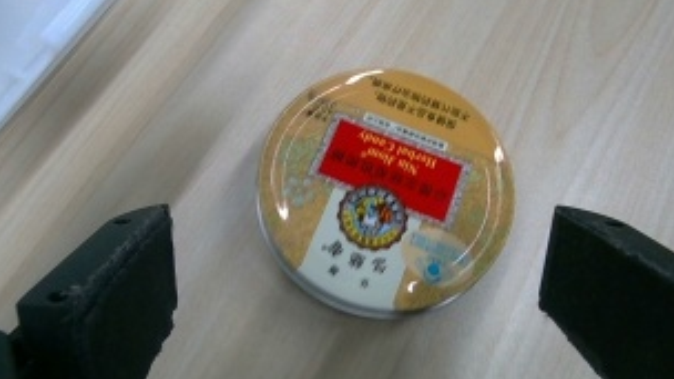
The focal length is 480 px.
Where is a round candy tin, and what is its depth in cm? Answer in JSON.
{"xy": [386, 173], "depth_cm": 13.0}
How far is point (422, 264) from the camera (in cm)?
12.2
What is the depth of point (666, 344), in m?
0.067
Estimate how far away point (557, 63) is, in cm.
17.4
